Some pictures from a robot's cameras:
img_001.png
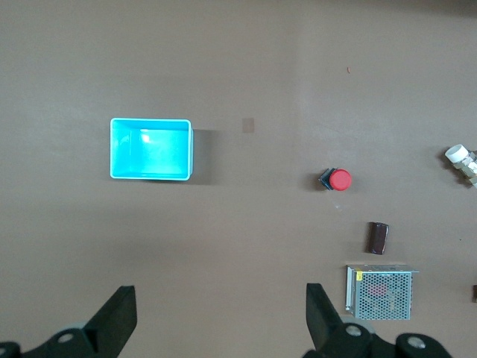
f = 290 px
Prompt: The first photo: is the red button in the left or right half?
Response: right

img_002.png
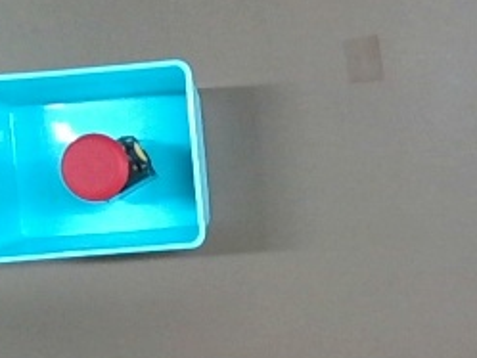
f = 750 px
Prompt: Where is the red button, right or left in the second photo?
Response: left

